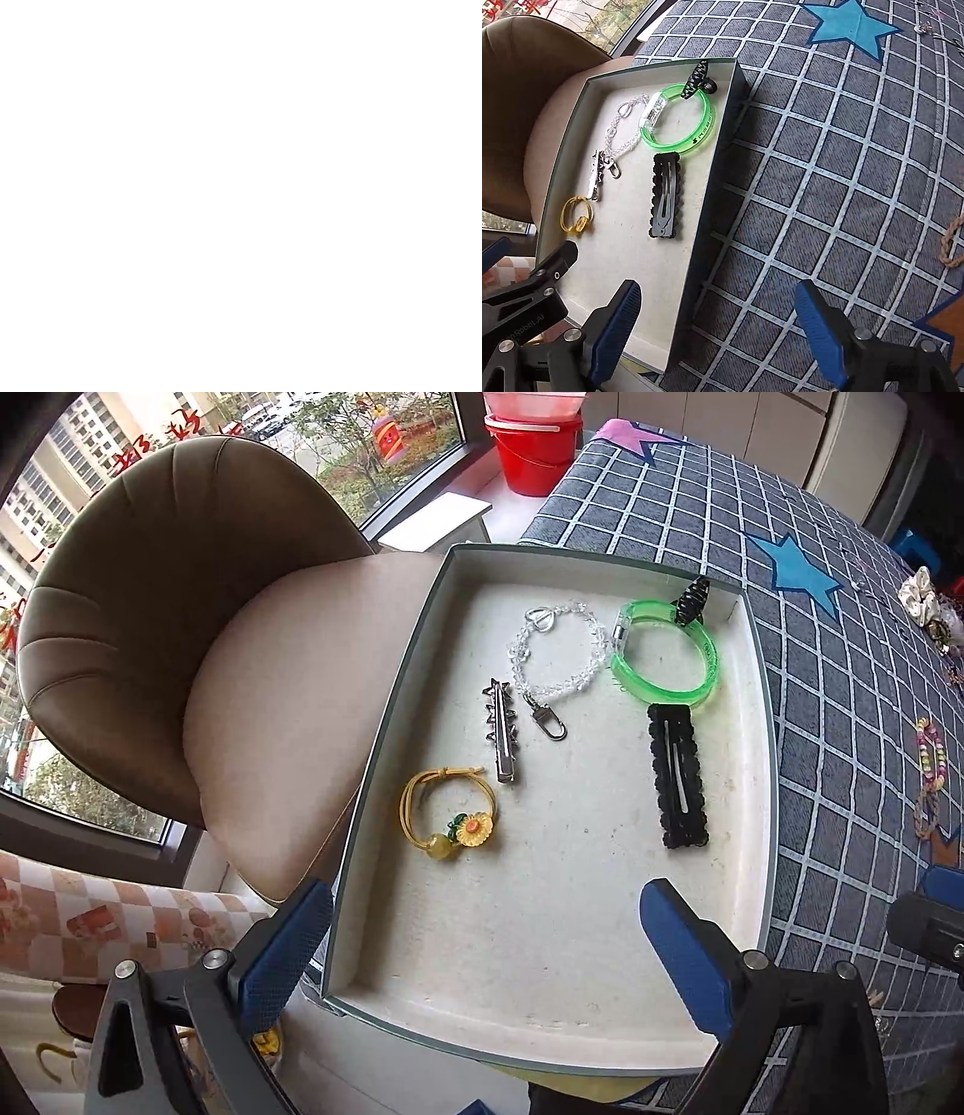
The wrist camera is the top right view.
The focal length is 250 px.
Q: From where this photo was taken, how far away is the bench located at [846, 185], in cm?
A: Roughly 19.2 cm from the viewpoint.
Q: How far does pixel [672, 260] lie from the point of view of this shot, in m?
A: Approximately 0.222 m.
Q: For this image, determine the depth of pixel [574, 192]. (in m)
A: It's roughly 0.282 m from the lens.
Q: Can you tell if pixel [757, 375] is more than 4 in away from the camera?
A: yes
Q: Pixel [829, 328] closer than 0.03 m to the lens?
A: no
